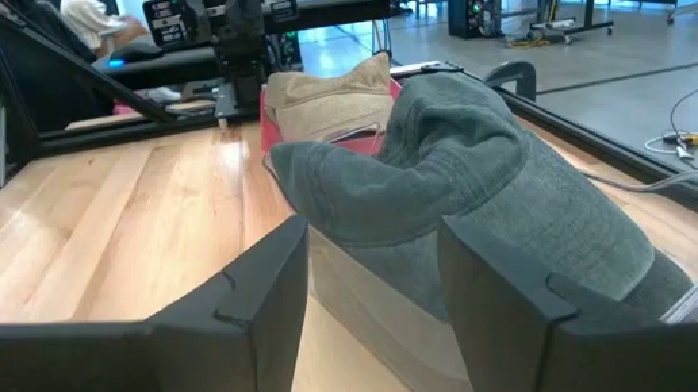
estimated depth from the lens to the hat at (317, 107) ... 0.496m
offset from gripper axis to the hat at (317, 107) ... 0.034m to the left; 0.063m down
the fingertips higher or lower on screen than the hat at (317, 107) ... lower
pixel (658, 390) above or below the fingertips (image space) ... below
